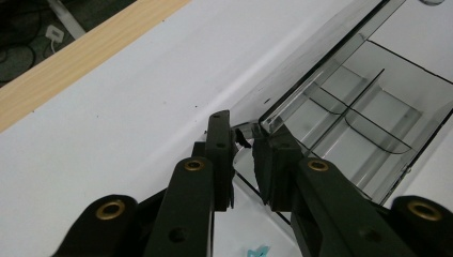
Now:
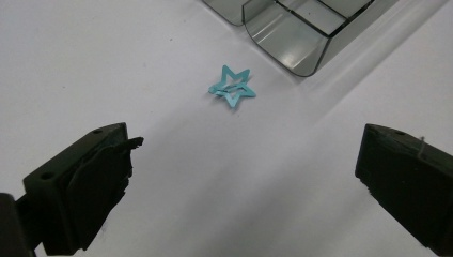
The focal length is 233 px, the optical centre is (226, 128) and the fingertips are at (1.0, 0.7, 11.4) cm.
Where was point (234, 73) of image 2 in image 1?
[254, 251]
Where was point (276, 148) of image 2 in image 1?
out of view
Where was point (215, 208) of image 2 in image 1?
out of view
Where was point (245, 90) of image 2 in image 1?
out of view
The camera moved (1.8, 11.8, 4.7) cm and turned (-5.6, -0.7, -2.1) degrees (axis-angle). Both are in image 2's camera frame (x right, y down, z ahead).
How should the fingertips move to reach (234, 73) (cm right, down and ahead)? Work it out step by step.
Same point in image 1: (254, 251)
Lens distortion: small
Without the rotation = (254, 251) rotated by (5.6, 0.7, 2.1) degrees = (252, 224)
Disparity in y = 224 − 73 = 151 px
Pixels from centre = 224 − 128 = 96 px
Depth = (focal length × move down − pixels from centre × move ahead) ÷ disparity = (233 × 11.8 − 96 × 4.7) ÷ 151 = (2749.4 − 451.2) ÷ 151 = 2298.2 ÷ 151 = 15.2 cm
Right of the camera = (x − centre x) × depth ÷ focal length = (234 − 226) × 15.2 ÷ 233 = 0.5 cm
Down from the camera = (y − centre y) × depth ÷ focal length = (73 − 128) × 15.2 ÷ 233 = -3.6 cm
Offset = (right, down, depth) − fingertips = (0.5, -3.6, 15.2) − (1.0, 0.7, 11.4) = (-0.5, -4.3, 3.8) cm
Between the fingers? no
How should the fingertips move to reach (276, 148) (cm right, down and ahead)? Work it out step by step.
Same point in image 1: out of view, so can't triangulate
Estimated depth ≈ 13.9 cm
Right of the camera = (x − centre x) × depth ÷ focal length = (276 − 226) × 13.9 ÷ 233 = 3.0 cm
Down from the camera = (y − centre y) × depth ÷ focal length = (148 − 128) × 13.9 ÷ 233 = 1.2 cm
Offset = (right, down, depth) − fingertips = (3.0, 1.2, 13.9) − (1.0, 0.7, 11.4) = (2.0, 0.5, 2.5) cm
Between the fingers? no
